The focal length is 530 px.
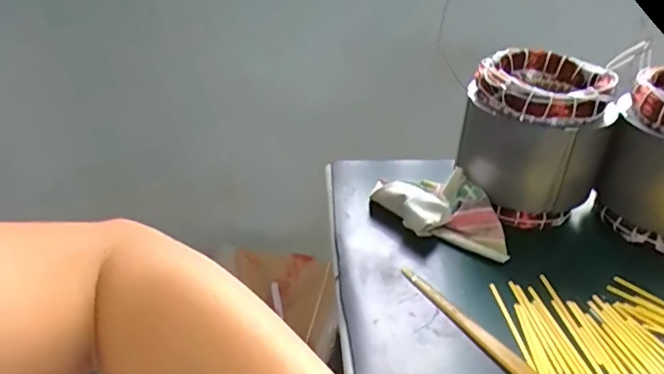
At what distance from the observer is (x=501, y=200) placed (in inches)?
23.88

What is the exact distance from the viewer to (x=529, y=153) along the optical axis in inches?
22.33

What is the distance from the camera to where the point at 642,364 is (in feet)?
1.451

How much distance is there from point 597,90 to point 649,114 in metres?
0.057

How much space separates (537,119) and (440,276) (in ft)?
0.623

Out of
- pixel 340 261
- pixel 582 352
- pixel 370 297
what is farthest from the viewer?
pixel 340 261

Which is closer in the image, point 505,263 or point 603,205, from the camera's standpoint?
point 505,263

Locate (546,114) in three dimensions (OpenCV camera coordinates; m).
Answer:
(0.216, -0.073, 0.533)

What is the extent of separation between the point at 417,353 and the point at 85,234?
11.77 inches

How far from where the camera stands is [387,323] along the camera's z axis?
47.9cm

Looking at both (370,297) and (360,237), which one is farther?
(360,237)

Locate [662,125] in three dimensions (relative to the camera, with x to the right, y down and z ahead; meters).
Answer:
(0.328, -0.061, 0.526)

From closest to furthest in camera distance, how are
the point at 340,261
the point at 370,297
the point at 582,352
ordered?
the point at 582,352 → the point at 370,297 → the point at 340,261

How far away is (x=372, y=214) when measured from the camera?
2.092 ft

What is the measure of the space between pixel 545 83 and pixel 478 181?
151 mm

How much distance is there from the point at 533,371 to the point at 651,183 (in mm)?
267

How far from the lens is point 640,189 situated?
57.3cm

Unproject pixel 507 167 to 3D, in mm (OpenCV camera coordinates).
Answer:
(194, -21, 586)

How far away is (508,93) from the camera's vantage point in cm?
54.0

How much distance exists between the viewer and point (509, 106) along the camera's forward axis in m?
0.548

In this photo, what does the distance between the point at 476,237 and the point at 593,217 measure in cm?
16.0

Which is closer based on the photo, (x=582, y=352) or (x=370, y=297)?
(x=582, y=352)

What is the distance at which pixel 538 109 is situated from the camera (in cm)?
53.9
